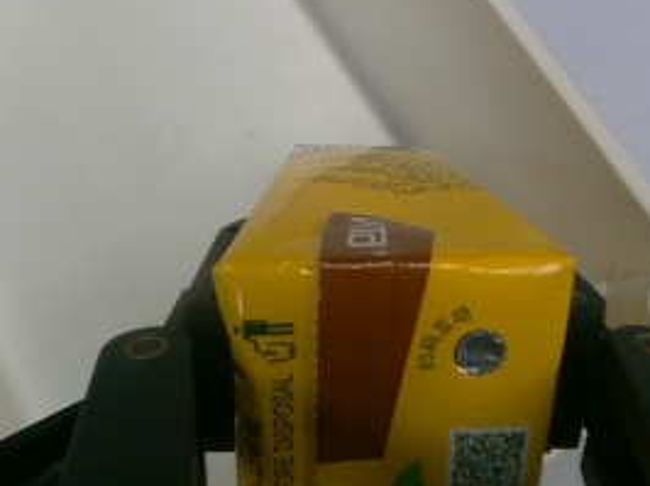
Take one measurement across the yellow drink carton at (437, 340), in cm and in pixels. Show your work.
Physical size ≈ 4.3 cm
Edge pixels: (233, 340), (563, 340)
Size in pixels = 563 − 233 = 330 px
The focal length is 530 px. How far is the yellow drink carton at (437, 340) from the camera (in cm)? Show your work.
Distance from the camera = focal length × physical size / size in pixels = 530 × 4.3 / 330 = 6.9 cm
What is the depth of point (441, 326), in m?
0.068
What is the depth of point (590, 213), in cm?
13.9
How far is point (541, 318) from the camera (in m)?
0.069
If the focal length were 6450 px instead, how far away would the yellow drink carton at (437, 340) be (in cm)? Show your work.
Distance from the camera = focal length × physical size / size in pixels = 6450 × 4.3 / 330 = 84.0 cm
